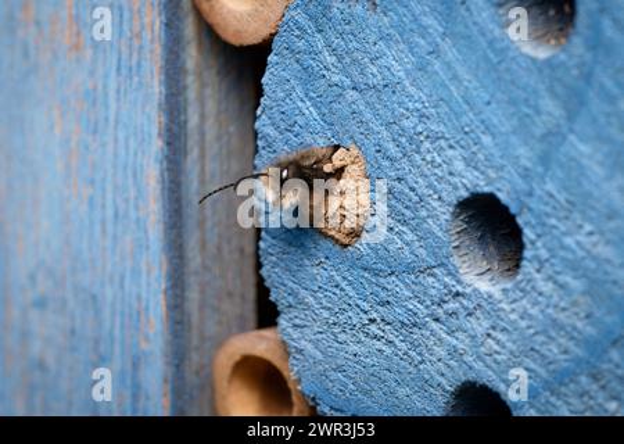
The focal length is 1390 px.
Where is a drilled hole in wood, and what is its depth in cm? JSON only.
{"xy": [486, 242], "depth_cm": 12.1}
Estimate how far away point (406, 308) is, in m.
0.124
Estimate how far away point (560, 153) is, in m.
0.110
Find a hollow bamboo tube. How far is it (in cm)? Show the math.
Pixel: (255, 378)
Edges: (223, 343), (291, 415)
Span in the image = √((291 − 223)² + (415 − 343)²) = 99 px
True span ≈ 1.0 cm
Depth = focal length × true span ÷ span in the image = 1390 × 1.0 ÷ 99 = 14.0 cm
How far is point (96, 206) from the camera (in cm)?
15.2
